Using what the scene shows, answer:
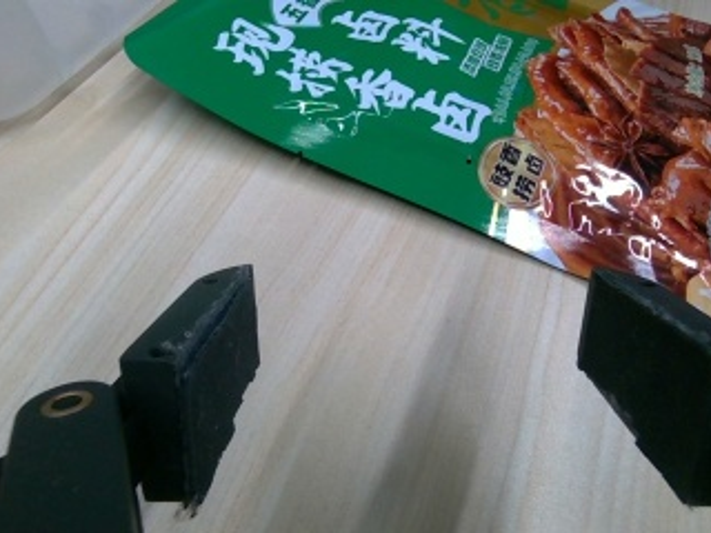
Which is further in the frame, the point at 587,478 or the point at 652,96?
the point at 652,96

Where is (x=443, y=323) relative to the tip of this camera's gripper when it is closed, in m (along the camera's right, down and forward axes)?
(0.011, 0.009, 0.031)

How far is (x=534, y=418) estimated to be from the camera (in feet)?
0.43

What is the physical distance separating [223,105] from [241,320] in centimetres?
10.0

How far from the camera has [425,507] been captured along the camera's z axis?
120 mm

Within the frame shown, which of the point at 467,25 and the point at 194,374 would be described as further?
the point at 467,25

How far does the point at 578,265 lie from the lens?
5.96 inches

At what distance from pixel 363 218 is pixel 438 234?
25 mm

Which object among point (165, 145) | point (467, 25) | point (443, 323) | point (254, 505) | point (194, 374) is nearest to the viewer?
point (194, 374)

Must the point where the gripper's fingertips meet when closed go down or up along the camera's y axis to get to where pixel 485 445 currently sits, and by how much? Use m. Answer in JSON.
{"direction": "down", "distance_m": 0.040}

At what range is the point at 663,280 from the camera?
0.480 feet

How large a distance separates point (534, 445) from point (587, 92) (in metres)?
0.13

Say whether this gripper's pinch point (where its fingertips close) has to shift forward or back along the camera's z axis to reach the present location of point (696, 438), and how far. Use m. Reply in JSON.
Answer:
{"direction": "back", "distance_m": 0.045}

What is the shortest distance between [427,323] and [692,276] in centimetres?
8.6

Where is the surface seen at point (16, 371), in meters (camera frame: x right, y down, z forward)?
(-0.088, 0.027, 0.129)

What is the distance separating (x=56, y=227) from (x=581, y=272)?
6.42 inches

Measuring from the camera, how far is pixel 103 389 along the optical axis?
66 mm

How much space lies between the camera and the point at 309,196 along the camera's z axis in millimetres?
162

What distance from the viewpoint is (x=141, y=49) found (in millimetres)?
162

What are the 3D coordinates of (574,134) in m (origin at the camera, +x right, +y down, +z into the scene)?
(0.077, -0.047, 0.166)

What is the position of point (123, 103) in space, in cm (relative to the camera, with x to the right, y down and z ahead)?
(-8.2, -5.8, 17.5)

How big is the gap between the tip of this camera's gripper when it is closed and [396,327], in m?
0.03

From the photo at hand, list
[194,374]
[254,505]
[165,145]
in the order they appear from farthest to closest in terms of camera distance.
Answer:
1. [165,145]
2. [254,505]
3. [194,374]

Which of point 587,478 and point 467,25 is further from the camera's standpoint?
point 467,25

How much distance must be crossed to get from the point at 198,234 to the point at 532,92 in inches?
5.06

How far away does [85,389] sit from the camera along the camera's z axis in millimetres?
67

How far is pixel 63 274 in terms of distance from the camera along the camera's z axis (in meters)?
0.14
